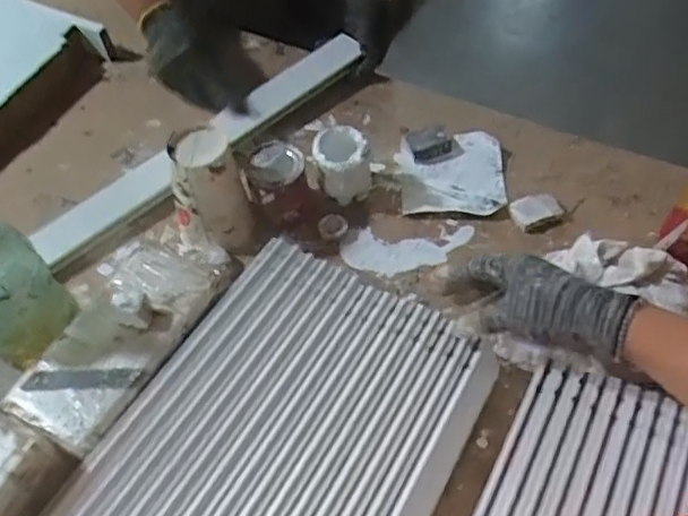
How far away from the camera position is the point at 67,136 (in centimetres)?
87.2

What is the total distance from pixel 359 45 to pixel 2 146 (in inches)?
19.26

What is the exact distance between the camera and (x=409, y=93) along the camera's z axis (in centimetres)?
88.1

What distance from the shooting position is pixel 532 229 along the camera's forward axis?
731mm

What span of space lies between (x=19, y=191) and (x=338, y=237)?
41.3 cm

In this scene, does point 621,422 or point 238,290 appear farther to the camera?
point 238,290

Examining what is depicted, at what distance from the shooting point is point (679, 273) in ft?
2.11

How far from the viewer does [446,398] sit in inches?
23.03

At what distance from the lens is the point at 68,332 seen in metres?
0.60

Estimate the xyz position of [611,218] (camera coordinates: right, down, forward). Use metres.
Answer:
(0.312, -0.045, 0.758)

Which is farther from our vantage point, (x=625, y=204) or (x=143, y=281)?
(x=625, y=204)

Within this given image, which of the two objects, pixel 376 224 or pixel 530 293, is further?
pixel 376 224

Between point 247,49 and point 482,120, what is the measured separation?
0.36 meters

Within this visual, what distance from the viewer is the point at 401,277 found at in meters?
0.70

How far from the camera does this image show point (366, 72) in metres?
0.88

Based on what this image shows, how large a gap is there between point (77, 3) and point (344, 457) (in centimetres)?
88.3

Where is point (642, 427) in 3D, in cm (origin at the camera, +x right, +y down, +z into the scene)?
(24.6, 14.0, 53.8)

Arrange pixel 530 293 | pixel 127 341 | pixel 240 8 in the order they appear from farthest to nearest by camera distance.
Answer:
1. pixel 240 8
2. pixel 127 341
3. pixel 530 293

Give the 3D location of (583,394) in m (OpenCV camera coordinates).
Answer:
(0.203, 0.116, 0.553)

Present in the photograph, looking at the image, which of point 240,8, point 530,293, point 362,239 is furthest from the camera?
point 240,8

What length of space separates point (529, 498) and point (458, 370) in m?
0.12

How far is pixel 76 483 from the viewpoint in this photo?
20.55 inches

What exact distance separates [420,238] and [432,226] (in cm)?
2.2
